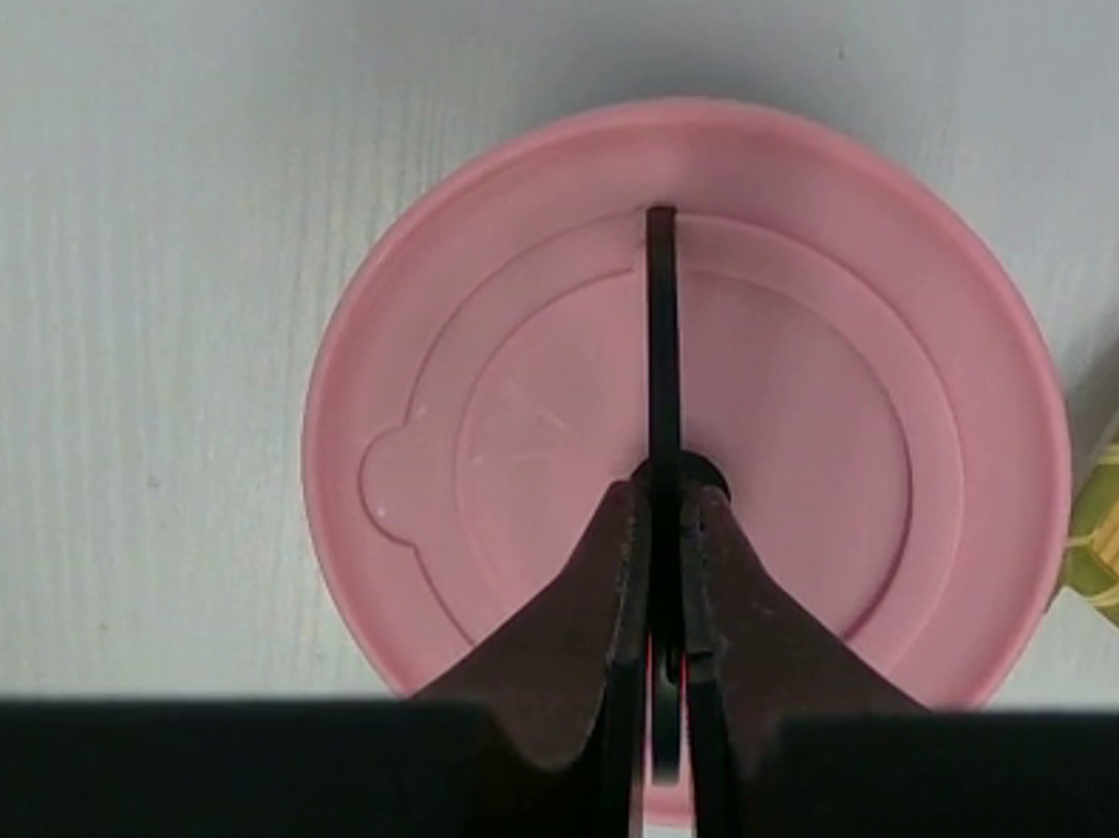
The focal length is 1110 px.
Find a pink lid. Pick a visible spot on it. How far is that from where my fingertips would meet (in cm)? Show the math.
Where the fingertips would meet: pixel (675, 519), depth ≈ 14.9 cm
Pink lid: pixel (865, 366), depth ≈ 16.7 cm
Ahead = object depth - fingertip depth = 16.7 - 14.9 = 1.8 cm
Right of the fingertips ≈ 2.8 cm
Down from the fingertips ≈ -2.1 cm
Distance = sqrt(ahead^2 + right^2 + down^2) = sqrt(1.8^2 + 2.8^2 + (-2.1)^2) = 3.9 cm
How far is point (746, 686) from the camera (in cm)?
8.2
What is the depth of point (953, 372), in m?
0.163
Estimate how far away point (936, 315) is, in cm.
16.0
